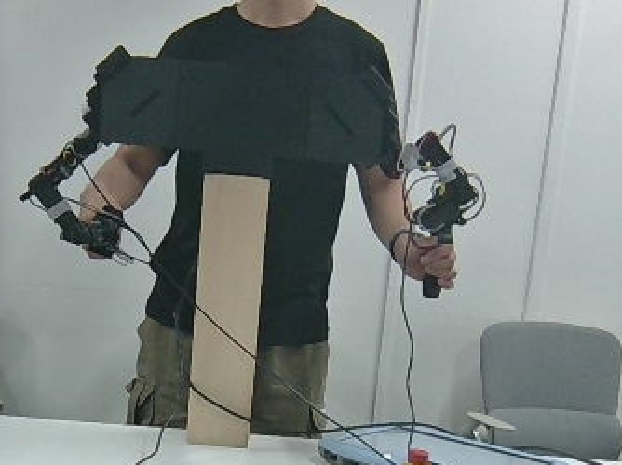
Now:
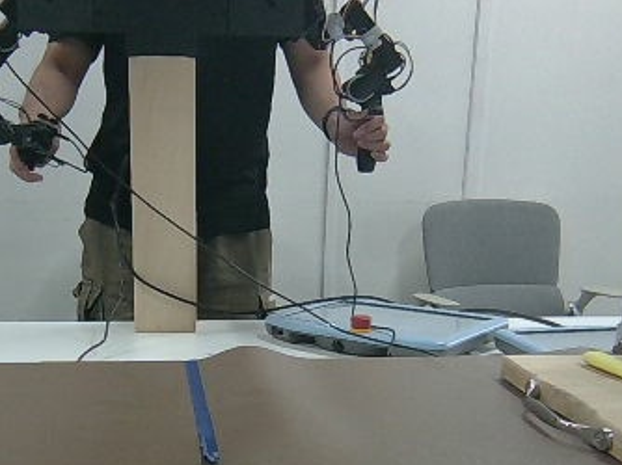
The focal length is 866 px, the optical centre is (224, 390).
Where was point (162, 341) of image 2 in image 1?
[213, 455]
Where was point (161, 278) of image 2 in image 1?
[216, 391]
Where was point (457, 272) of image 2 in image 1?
[513, 393]
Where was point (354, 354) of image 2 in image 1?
out of view
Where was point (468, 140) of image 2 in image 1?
[532, 261]
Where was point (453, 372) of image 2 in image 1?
out of view
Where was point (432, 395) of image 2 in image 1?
out of view
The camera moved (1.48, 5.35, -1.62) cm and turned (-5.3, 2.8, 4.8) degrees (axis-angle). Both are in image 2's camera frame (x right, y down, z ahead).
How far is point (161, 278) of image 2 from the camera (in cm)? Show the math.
Same point in image 1: (216, 391)
Lens distortion: small
With the camera's turn undone = (216, 391) rotated by (5.3, -2.8, -4.8) degrees = (170, 313)
Parallax in y = 313 − 278 = 35 px
Pixels from centre = 313 − 390 = -77 px
Depth = (focal length × move down − pixels from centre × move ahead) / parallax = (866 × 5.35 − (-77) × (-1.62)) / 35 = (4633.1 − 124.74) / 35 = 4508.36 / 35 = 128.8 cm
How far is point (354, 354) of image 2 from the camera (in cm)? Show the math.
Same point in image 1: out of view, so can't triangulate
Depth ≈ 118.0 cm
